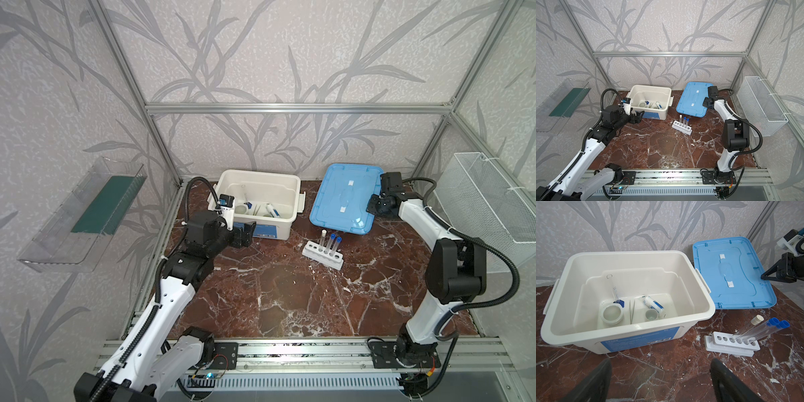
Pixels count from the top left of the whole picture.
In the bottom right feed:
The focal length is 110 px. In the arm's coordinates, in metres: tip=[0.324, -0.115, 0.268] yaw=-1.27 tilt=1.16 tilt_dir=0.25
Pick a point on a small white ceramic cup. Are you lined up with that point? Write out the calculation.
Small white ceramic cup: pixel (651, 315)
Going straight down, the gripper lands at: (648, 390)
Error right in the picture ≈ 0.000 m
Error up in the picture ≈ 0.203 m
Picture right, in the arm's axes = (cos(yaw), sin(yaw)) = (cos(-1.27), sin(-1.27)) = (0.296, -0.955)
Picture up, in the arm's axes = (-sin(yaw), cos(yaw)) = (0.955, 0.296)
Move = error right · picture right + error up · picture up = 0.000 · (0.296, -0.955) + 0.203 · (0.955, 0.296) = (0.194, 0.060) m
Goal = tip + move = (0.324, -0.115) + (0.194, 0.060) = (0.518, -0.055) m
Distance to move = √(0.194² + 0.060²) = 0.203 m
Lined up (within 0.02 m)? 0.203 ≥ 0.02, so no
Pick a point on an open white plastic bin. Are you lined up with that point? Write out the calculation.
Open white plastic bin: pixel (692, 287)
Going straight down, the gripper lands at: (648, 390)
Error right in the picture ≈ 0.104 m
Error up in the picture ≈ 0.206 m
Picture right, in the arm's axes = (cos(yaw), sin(yaw)) = (cos(-1.27), sin(-1.27)) = (0.296, -0.955)
Picture up, in the arm's axes = (-sin(yaw), cos(yaw)) = (0.955, 0.296)
Move = error right · picture right + error up · picture up = 0.104 · (0.296, -0.955) + 0.206 · (0.955, 0.296) = (0.228, -0.038) m
Goal = tip + move = (0.324, -0.115) + (0.228, -0.038) = (0.552, -0.153) m
Distance to move = √(0.228² + (-0.038)²) = 0.231 m
Lined up (within 0.02 m)? 0.231 ≥ 0.02, so no
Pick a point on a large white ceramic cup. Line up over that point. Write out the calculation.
Large white ceramic cup: pixel (612, 313)
Going straight down, the gripper lands at: (648, 390)
Error right in the picture ≈ -0.132 m
Error up in the picture ≈ 0.192 m
Picture right, in the arm's axes = (cos(yaw), sin(yaw)) = (cos(-1.27), sin(-1.27)) = (0.296, -0.955)
Picture up, in the arm's axes = (-sin(yaw), cos(yaw)) = (0.955, 0.296)
Move = error right · picture right + error up · picture up = -0.132 · (0.296, -0.955) + 0.192 · (0.955, 0.296) = (0.144, 0.183) m
Goal = tip + move = (0.324, -0.115) + (0.144, 0.183) = (0.468, 0.068) m
Distance to move = √(0.144² + 0.183²) = 0.233 m
Lined up already (within 0.02 m)? 0.233 ≥ 0.02, so no
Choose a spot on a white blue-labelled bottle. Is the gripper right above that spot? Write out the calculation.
White blue-labelled bottle: pixel (654, 305)
Going straight down, the gripper lands at: (648, 390)
Error right in the picture ≈ 0.005 m
Error up in the picture ≈ 0.229 m
Picture right, in the arm's axes = (cos(yaw), sin(yaw)) = (cos(-1.27), sin(-1.27)) = (0.296, -0.955)
Picture up, in the arm's axes = (-sin(yaw), cos(yaw)) = (0.955, 0.296)
Move = error right · picture right + error up · picture up = 0.005 · (0.296, -0.955) + 0.229 · (0.955, 0.296) = (0.220, 0.063) m
Goal = tip + move = (0.324, -0.115) + (0.220, 0.063) = (0.544, -0.052) m
Distance to move = √(0.220² + 0.063²) = 0.229 m
Lined up (within 0.02 m)? 0.229 ≥ 0.02, so no
